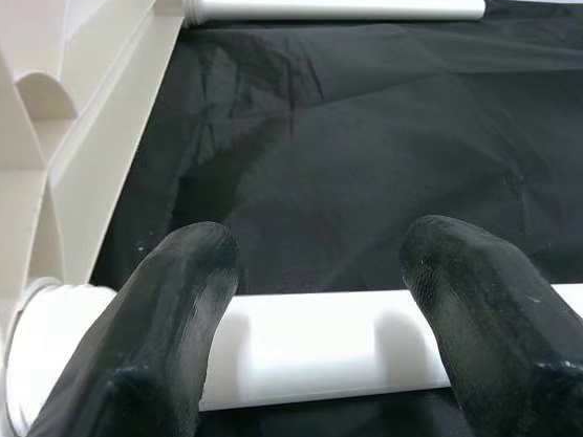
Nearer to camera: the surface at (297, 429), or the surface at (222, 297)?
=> the surface at (222, 297)
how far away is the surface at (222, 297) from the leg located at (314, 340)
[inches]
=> ~2.2 inches
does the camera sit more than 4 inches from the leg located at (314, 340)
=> yes
